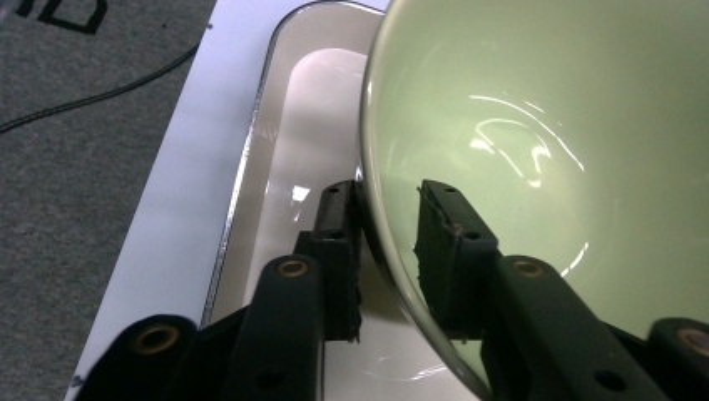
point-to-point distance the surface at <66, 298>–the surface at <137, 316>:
687 mm.
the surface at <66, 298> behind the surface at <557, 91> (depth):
504 mm.
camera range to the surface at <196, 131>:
124 mm.
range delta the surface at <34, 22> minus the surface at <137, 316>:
629 mm.
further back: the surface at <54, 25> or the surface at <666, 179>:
The surface at <54, 25>.
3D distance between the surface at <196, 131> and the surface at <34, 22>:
916 mm.
